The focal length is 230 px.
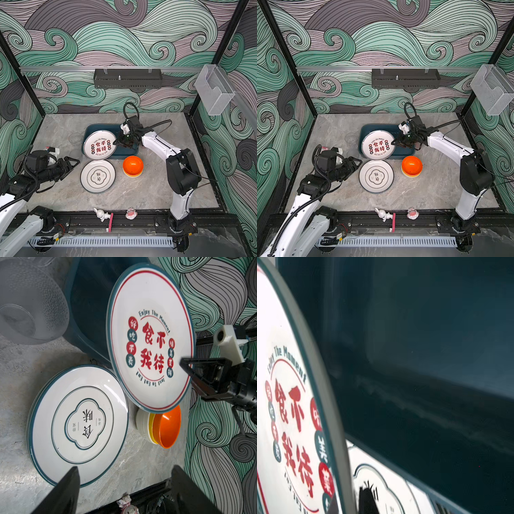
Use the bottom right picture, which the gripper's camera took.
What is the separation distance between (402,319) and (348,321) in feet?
0.247

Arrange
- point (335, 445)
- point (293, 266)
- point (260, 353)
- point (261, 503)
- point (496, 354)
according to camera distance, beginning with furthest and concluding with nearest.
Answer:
point (293, 266), point (261, 503), point (496, 354), point (260, 353), point (335, 445)

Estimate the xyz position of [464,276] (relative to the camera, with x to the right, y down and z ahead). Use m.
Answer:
(0.061, -0.081, 0.188)

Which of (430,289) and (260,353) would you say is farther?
(430,289)

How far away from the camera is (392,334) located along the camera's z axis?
23.6 centimetres

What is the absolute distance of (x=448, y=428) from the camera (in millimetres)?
218

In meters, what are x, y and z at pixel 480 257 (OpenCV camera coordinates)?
(0.069, -0.090, 0.179)

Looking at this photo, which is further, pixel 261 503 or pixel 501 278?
pixel 261 503

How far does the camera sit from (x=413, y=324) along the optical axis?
0.221 metres

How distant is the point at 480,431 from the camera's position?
8.08 inches

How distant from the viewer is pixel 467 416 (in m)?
0.210

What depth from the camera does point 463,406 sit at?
21.0 cm

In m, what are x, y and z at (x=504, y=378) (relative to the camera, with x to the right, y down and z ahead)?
(0.087, -0.006, 0.188)

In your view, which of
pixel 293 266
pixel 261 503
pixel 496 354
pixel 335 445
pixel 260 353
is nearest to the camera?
pixel 335 445

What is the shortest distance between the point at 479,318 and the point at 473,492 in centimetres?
11.7

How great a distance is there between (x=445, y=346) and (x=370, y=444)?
10.1cm

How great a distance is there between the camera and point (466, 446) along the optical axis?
204mm

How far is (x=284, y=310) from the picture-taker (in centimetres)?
7.6

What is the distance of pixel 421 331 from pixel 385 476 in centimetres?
15.4

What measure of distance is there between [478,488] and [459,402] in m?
0.067

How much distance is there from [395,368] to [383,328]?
0.041 m

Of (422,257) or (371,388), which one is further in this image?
(371,388)

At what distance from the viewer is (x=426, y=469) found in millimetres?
177
